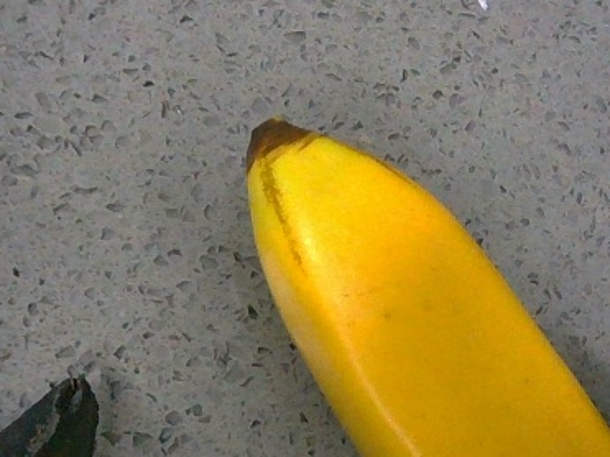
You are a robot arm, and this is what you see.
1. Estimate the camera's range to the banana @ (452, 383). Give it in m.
0.096 m.
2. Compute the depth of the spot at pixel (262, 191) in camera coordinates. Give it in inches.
4.2 in.
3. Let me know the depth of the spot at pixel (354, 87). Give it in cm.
14.5 cm.
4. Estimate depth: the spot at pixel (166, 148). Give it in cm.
13.0 cm.
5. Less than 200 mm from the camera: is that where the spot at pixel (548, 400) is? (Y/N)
Y.
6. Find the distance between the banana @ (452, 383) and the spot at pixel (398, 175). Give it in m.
0.035 m.
